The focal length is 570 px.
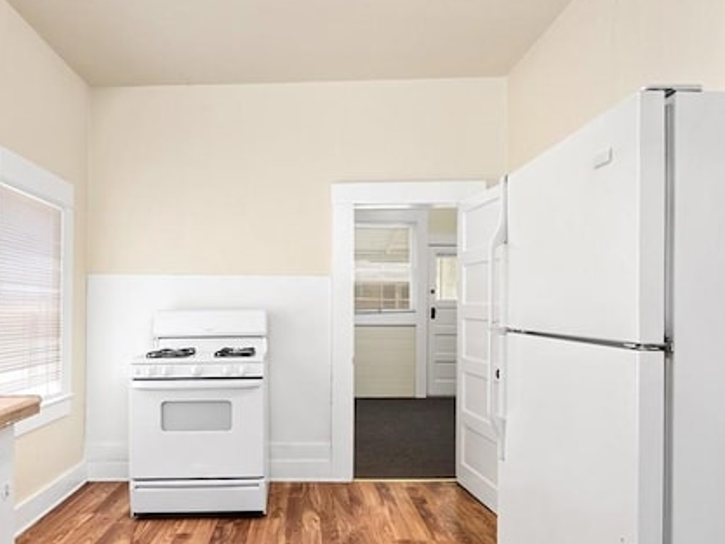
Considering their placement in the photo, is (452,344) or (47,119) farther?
(452,344)

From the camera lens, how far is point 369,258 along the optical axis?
720 cm

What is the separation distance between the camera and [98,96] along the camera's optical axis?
150 inches

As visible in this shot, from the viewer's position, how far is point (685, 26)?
7.31 ft

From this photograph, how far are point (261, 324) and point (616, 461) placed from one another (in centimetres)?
270

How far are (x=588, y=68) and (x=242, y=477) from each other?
2726 millimetres

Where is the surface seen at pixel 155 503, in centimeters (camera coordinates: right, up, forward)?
(-114, -127, 297)

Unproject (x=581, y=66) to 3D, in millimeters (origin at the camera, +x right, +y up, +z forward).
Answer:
(1054, 996, 2993)

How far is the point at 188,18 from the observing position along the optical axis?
301 centimetres

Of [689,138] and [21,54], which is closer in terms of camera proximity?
[689,138]

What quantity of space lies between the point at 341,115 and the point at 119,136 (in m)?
1.53

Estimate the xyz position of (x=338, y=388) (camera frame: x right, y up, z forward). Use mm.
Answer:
(-173, -793, 3837)

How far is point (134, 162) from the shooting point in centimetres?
381

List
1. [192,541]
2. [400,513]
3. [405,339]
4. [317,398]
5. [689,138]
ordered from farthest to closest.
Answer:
[405,339], [317,398], [400,513], [192,541], [689,138]

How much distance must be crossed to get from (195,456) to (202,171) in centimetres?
191

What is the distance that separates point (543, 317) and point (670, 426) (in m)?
0.48

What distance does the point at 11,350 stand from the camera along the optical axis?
280 cm

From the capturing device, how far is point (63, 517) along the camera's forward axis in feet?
9.72

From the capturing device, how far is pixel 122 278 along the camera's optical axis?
3755 millimetres

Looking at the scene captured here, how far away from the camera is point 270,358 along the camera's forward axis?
3789 mm

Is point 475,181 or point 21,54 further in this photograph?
point 475,181

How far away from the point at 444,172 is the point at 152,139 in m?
2.00

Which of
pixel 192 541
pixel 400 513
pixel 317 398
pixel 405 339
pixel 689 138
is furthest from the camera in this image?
pixel 405 339
